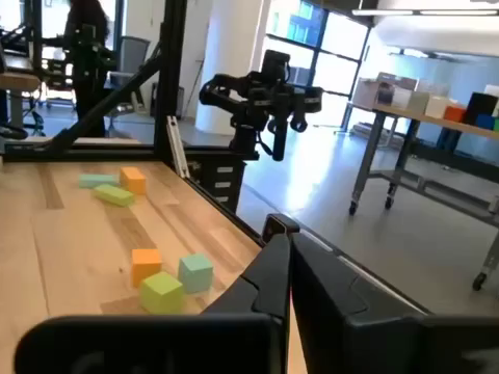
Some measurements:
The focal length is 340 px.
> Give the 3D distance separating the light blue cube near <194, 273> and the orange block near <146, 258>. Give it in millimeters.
57 millimeters.
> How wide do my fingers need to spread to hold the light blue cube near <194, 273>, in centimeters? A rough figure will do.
4 centimeters.
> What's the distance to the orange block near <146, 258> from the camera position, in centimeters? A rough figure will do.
37 centimeters.
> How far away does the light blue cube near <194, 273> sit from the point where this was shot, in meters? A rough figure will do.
0.37 meters.
